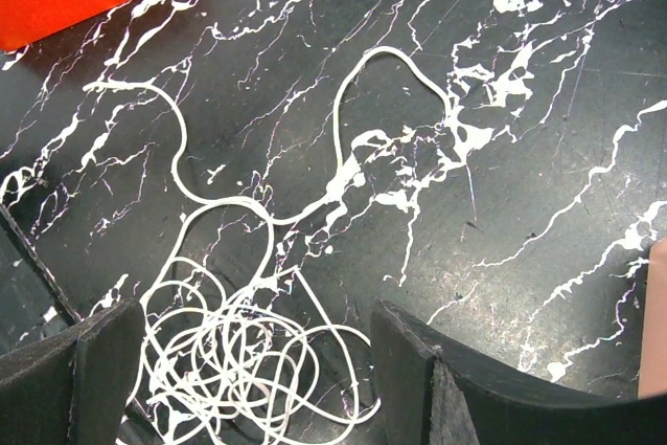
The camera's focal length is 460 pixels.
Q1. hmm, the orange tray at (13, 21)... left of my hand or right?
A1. left

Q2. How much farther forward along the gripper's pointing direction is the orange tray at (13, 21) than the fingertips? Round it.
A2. approximately 29 centimetres

